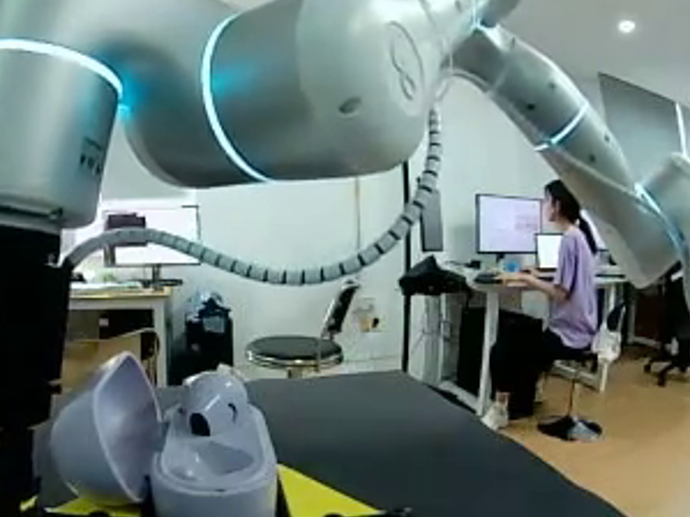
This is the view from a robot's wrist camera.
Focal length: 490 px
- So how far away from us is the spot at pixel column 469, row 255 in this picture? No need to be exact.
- 327 cm
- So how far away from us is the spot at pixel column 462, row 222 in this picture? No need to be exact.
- 327 cm
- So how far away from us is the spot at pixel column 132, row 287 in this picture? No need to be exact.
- 227 cm
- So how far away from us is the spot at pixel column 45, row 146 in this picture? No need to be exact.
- 18 cm
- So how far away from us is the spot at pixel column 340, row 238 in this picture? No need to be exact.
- 309 cm
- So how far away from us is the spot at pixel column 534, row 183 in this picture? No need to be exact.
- 349 cm
